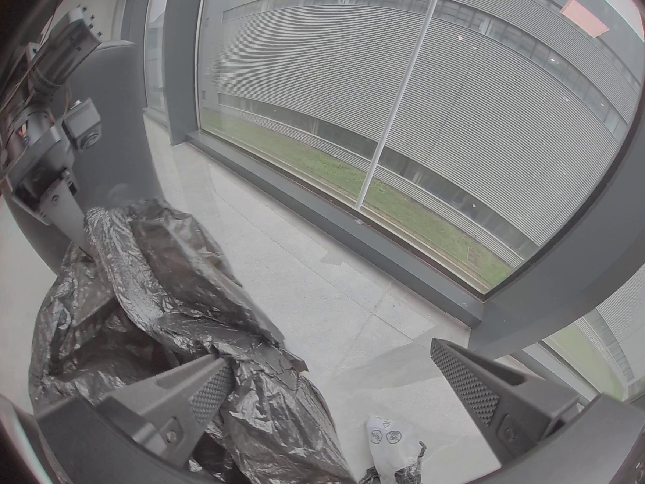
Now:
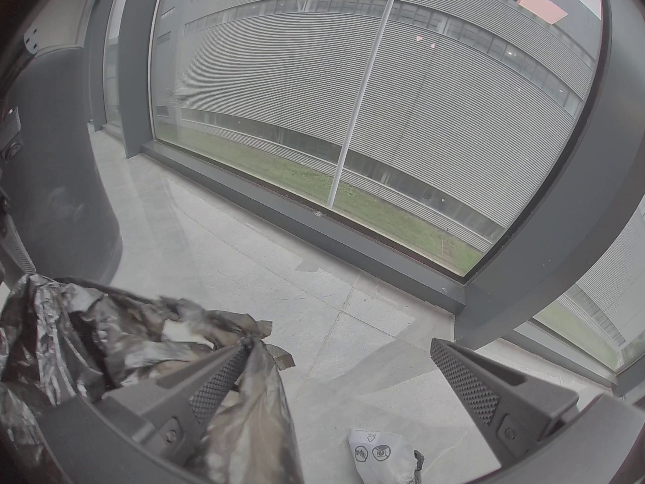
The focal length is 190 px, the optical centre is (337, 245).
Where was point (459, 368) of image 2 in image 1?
on the gripper
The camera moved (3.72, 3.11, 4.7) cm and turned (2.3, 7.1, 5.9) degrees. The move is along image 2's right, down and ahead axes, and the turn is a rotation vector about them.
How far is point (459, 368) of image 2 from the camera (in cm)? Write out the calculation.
Match in image 1: it moves with the camera, so can't triangulate
Depth by eye ~ 6.3 cm
